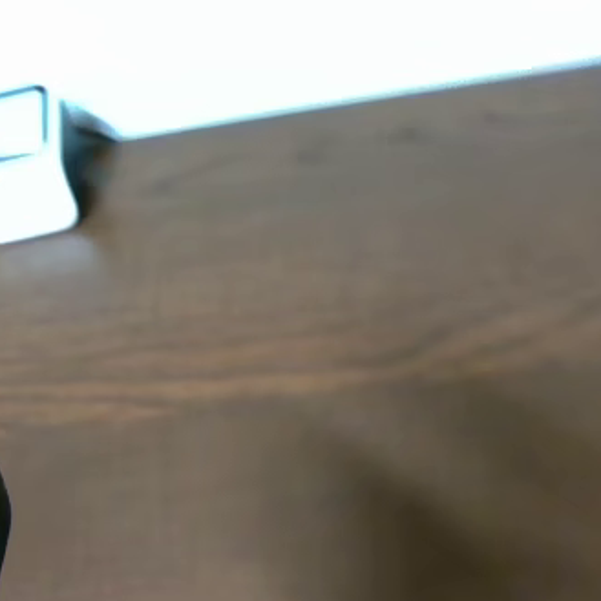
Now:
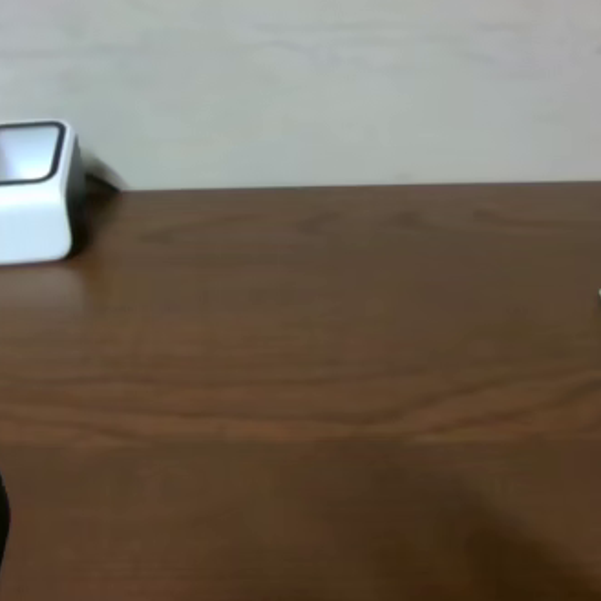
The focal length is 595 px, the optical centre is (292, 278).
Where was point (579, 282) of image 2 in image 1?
[590, 182]
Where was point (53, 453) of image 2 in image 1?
[96, 430]
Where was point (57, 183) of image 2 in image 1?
[51, 152]
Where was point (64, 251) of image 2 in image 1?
[72, 222]
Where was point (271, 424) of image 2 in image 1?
[294, 377]
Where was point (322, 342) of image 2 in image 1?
[334, 285]
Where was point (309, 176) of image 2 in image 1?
[304, 99]
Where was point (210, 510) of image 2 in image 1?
[247, 468]
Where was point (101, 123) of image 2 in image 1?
[84, 77]
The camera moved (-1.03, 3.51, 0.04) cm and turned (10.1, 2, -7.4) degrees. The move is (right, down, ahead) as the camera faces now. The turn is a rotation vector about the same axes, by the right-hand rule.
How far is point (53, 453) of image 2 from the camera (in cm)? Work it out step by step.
In image 1: (96, 430)
Lens distortion: small
Corrected for the turn = (96, 430) rotated by (-10.1, -2, 7.4) degrees = (34, 520)
Shift in y = 520 − 453 = 67 px
Pixels from centre = 520 − 278 = 242 px
Depth = (focal length × move down − pixels from centre × move ahead) ÷ shift = (595 × 3.51 − 242 × 0.04) ÷ 67 = (2088.45 − 9.68) ÷ 67 = 2078.77 ÷ 67 = 31.0 cm
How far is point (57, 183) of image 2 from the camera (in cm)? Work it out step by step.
In image 1: (51, 152)
Lens distortion: small
Corrected for the turn = (51, 152) rotated by (-10.1, -2, 7.4) degrees = (45, 227)
Shift in y = 227 − 183 = 44 px
Pixels from centre = 227 − 278 = -51 px
Depth = (focal length × move down − pixels from centre × move ahead) ÷ shift = (595 × 3.51 − (-51) × 0.04) ÷ 44 = (2088.45 − (-2.04)) ÷ 44 = 2090.49 ÷ 44 = 47.5 cm
